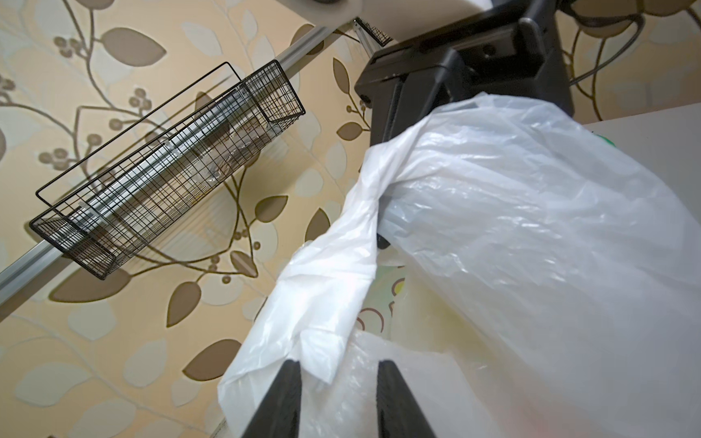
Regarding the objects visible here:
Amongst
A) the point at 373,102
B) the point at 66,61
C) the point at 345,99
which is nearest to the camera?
the point at 373,102

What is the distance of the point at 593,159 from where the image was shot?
11.3cm

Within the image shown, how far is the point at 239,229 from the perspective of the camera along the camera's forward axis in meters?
0.56

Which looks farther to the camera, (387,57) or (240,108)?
(240,108)

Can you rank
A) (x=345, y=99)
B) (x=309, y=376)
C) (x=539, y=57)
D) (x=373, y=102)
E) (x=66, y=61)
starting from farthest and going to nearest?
(x=345, y=99), (x=66, y=61), (x=373, y=102), (x=539, y=57), (x=309, y=376)

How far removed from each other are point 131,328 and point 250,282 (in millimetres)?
211

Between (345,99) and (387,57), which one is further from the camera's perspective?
(345,99)

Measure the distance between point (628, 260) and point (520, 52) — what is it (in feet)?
0.30

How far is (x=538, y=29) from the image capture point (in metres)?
0.12

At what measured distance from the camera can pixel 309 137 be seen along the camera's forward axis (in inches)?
25.53

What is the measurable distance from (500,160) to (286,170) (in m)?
0.55

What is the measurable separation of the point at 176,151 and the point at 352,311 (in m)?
0.50

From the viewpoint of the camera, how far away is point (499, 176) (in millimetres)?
115

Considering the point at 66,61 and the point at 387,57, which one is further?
the point at 66,61

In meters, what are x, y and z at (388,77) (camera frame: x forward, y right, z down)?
(0.153, 0.020, -0.074)

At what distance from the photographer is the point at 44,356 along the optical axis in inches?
15.55

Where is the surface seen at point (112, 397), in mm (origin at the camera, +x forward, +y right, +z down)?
(443, -404, 283)

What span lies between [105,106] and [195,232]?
0.24 metres

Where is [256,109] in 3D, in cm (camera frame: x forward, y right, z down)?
(54.5, -19.2, -20.9)

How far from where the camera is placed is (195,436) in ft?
1.70

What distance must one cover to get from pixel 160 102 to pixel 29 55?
165 millimetres

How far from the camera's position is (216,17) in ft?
1.73

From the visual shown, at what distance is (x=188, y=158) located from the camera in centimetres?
48.7
